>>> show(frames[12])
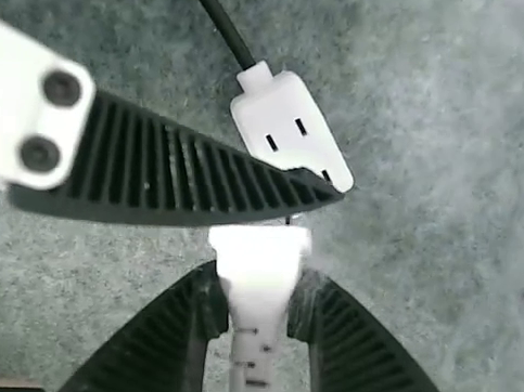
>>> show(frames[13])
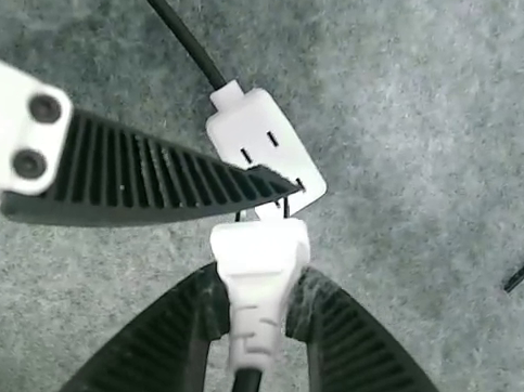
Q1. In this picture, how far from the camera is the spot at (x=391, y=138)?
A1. 21.4 centimeters.

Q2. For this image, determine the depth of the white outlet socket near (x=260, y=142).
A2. 19.1 centimeters.

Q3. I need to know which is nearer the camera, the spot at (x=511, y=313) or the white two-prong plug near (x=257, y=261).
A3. The white two-prong plug near (x=257, y=261).

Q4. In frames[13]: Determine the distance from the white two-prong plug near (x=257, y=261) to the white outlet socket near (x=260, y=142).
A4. 8.7 centimeters.

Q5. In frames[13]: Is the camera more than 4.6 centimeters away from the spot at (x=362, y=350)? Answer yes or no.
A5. Yes.

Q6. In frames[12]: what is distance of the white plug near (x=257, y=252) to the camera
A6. 11.1 centimeters.

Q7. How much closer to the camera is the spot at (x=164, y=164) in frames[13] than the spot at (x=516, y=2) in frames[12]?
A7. 7.6 centimeters.

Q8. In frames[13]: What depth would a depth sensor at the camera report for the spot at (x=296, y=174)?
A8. 19.6 centimeters.

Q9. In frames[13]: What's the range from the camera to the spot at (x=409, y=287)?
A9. 23.4 centimeters.

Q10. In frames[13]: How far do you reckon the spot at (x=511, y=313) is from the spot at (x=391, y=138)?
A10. 11.5 centimeters.

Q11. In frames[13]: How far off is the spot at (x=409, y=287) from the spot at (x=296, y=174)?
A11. 8.8 centimeters.

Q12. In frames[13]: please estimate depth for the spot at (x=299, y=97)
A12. 20.7 centimeters.

